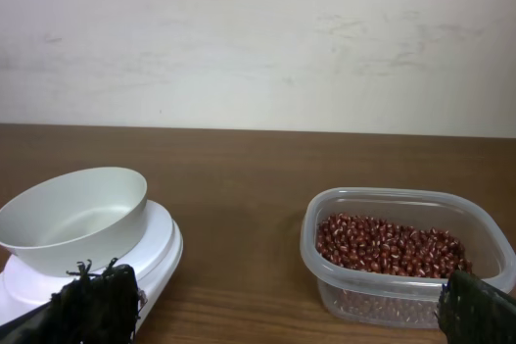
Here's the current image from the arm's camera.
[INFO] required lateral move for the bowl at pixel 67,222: left
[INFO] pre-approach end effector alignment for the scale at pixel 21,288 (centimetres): left by 22.9 and down by 13.1
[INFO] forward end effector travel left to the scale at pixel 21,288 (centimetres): 12.4
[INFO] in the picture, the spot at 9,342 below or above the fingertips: below
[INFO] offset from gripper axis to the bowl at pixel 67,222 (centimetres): left by 23.3 and down by 11.5
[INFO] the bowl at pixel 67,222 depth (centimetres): 32.2
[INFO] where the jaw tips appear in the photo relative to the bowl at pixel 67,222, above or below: below
